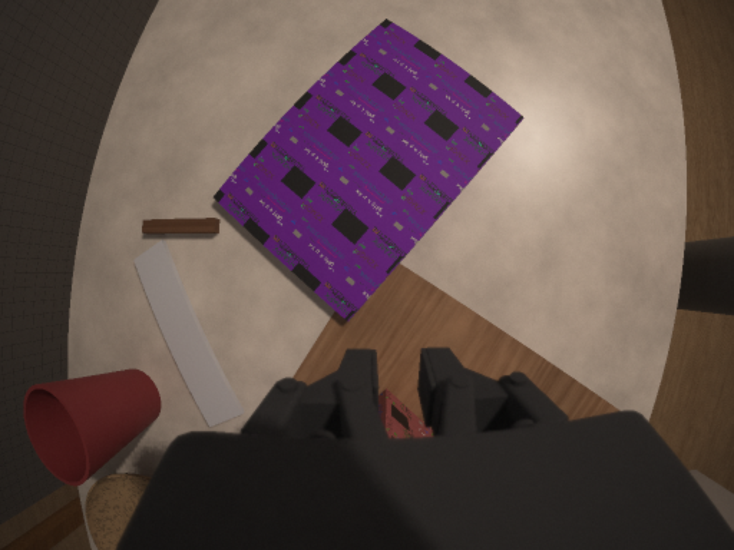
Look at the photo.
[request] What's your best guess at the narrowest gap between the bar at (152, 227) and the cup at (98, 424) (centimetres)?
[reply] 11.9
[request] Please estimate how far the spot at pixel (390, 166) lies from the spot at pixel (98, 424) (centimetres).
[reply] 27.3
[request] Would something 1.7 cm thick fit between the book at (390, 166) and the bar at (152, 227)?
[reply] nope
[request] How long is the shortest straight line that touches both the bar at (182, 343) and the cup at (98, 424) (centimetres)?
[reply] 3.6
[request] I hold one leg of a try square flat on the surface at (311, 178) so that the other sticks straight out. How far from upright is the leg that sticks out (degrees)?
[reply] 0
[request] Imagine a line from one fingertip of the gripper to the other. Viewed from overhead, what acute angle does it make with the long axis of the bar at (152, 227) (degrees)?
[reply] 2
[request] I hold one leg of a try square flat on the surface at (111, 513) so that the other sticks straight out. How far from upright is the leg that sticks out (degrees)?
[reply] 24
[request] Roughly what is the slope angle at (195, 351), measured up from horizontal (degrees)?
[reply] 0
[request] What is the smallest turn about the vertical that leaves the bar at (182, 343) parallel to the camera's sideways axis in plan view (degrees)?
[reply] 63
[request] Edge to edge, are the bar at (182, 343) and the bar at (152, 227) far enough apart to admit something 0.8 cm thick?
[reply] nope
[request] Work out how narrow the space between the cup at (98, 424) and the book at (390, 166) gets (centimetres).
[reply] 15.9
